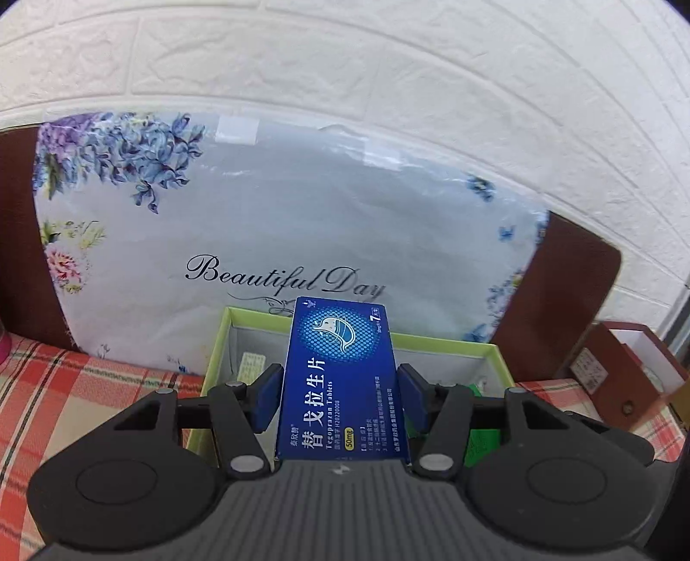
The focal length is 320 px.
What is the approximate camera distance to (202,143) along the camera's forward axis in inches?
7.60

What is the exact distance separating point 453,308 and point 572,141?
0.23 meters

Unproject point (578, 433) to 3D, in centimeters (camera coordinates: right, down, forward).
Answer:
(6.0, 3.6, 5.8)

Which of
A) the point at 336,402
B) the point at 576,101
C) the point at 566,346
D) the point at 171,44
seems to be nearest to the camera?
the point at 336,402

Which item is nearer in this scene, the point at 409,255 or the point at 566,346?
the point at 409,255

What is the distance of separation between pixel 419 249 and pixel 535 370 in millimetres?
314

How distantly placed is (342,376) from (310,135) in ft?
0.55

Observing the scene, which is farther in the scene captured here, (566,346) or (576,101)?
(566,346)

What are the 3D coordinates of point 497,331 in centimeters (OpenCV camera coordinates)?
(18.7, 4.7, 34.6)

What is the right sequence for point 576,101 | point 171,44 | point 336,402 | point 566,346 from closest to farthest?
point 336,402, point 171,44, point 576,101, point 566,346

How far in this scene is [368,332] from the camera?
0.16 m

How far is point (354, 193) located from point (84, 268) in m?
0.25

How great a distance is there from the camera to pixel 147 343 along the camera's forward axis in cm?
28.6

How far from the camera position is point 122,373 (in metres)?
0.28

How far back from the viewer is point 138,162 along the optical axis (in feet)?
0.62

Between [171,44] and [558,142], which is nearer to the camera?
[171,44]

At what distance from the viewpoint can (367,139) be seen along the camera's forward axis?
0.729ft

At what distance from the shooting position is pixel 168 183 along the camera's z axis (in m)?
0.20

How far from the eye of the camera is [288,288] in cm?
27.0

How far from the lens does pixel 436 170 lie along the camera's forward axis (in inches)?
9.16

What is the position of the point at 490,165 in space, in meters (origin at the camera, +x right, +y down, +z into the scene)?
(0.137, -0.115, 0.254)

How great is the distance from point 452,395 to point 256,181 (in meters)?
0.19

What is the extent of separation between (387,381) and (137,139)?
231 mm
